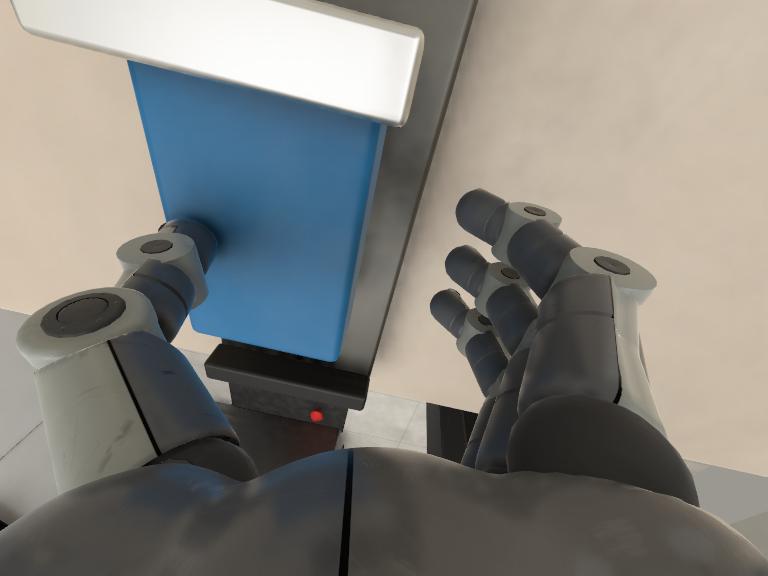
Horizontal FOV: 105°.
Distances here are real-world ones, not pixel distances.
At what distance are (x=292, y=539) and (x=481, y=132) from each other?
0.231 m

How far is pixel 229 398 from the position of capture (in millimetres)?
1783

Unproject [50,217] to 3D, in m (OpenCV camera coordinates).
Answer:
(-0.316, -0.067, 0.279)

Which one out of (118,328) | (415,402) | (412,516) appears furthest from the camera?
(415,402)

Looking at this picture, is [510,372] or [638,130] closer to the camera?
[510,372]

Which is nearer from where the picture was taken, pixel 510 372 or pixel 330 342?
pixel 510 372

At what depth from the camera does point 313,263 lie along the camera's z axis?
0.152 m

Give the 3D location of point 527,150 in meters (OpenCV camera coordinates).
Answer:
(0.100, -0.096, 0.205)

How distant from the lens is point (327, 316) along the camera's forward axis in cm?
17.2

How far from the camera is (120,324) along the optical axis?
0.268ft

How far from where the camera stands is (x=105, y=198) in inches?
10.27

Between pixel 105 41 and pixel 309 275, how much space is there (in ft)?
0.345

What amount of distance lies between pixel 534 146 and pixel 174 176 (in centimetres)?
21.6

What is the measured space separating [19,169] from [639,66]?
0.473 meters

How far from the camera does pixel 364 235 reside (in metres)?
0.167

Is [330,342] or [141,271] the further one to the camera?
[330,342]

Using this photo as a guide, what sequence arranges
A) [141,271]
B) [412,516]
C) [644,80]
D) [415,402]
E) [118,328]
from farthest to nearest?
[415,402]
[644,80]
[141,271]
[118,328]
[412,516]

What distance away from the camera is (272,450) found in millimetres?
1650

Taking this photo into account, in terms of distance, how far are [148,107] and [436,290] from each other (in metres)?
0.230

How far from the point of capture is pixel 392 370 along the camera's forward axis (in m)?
0.353

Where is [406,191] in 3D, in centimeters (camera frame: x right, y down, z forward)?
(1.5, -6.4, 19.5)

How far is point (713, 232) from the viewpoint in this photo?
0.224 meters

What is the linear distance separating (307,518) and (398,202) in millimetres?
191
